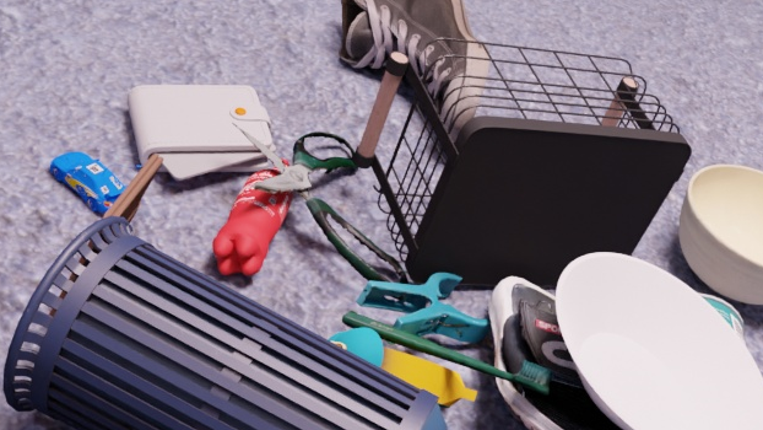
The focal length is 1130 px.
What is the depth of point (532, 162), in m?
0.88
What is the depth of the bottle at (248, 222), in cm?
91.6
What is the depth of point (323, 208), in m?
0.94
